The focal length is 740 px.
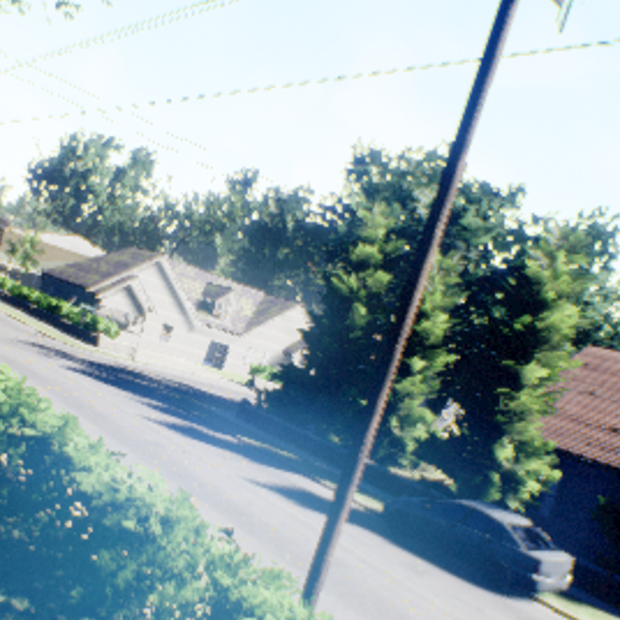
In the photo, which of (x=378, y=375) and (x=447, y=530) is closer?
(x=378, y=375)

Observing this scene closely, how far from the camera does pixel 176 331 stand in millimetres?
60847

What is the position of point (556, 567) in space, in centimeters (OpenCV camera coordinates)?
(573, 624, 1823)

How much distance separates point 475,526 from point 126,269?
142ft

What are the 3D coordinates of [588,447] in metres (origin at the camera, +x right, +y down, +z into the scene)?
(9.28, 4.86, 26.64)

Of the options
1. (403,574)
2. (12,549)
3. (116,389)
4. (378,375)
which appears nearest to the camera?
(378,375)

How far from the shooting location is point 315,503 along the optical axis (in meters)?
21.0

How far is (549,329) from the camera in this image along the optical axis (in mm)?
25417

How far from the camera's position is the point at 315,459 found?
28944mm

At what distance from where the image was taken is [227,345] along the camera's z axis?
63.4 metres

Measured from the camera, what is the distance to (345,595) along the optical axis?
44.6 ft

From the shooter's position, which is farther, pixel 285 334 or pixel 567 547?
pixel 285 334

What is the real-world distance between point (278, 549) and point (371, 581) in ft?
6.50

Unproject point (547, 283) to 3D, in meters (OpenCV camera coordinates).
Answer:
(7.51, -0.70, 25.77)

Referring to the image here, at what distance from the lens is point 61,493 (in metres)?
10.3

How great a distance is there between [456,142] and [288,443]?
23.4 meters

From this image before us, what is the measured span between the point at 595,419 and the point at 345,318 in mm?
10370

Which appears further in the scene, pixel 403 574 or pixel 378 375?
pixel 403 574

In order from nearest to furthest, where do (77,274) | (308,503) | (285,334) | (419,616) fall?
(419,616) < (308,503) < (77,274) < (285,334)

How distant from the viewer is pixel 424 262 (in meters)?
8.69

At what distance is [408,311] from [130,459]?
39.9 feet

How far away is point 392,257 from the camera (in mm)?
32848

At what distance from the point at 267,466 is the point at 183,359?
38.4 meters
